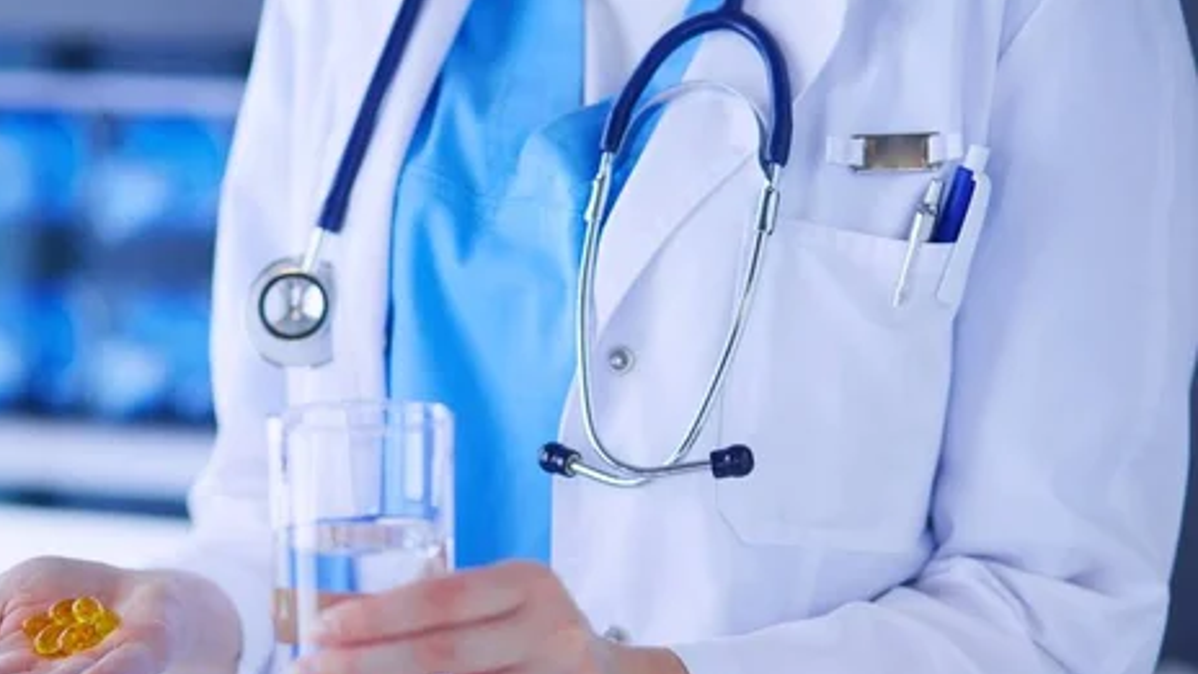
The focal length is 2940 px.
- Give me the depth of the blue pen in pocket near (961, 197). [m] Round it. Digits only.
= 1.10
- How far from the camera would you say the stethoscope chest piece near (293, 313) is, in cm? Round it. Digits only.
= 123
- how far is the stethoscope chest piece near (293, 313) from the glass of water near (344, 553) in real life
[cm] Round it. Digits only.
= 26
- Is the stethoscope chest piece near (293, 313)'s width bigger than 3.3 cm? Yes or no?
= yes
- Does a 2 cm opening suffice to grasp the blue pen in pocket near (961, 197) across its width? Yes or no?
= yes
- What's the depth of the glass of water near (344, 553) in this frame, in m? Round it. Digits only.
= 0.99
